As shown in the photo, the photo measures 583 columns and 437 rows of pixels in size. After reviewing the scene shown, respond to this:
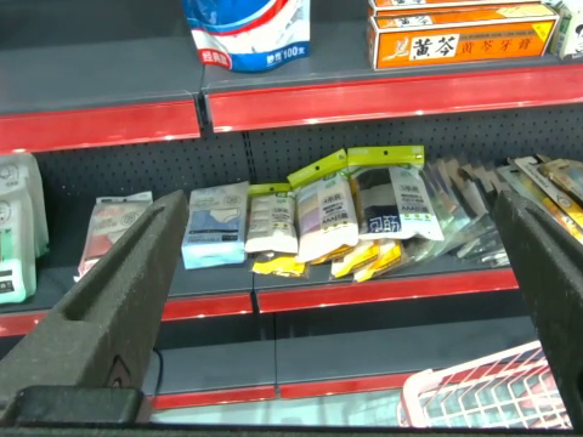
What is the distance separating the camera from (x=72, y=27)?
1.796 feet

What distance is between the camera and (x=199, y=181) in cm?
89.4

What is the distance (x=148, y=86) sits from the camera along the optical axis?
423 mm

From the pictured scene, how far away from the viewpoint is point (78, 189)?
0.90m

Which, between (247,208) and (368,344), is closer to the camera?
(247,208)

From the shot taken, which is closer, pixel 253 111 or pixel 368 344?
pixel 253 111

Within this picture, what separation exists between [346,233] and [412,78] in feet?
1.11

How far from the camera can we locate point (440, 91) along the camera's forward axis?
0.41 m

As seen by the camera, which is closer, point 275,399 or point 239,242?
point 239,242

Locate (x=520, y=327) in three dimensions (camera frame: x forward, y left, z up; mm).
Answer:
(1048, -616, -293)

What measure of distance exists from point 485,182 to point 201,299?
0.60 m

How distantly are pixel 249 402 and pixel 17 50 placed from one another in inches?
36.04

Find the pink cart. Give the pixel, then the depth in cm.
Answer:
(492, 389), 91.5 cm

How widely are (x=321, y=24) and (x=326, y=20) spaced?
0.02m

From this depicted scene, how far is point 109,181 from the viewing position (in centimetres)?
88.9

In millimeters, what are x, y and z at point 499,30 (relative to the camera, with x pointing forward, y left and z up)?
(382, -204, 184)

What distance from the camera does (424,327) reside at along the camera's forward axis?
1.06 m

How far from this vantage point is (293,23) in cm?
40.7
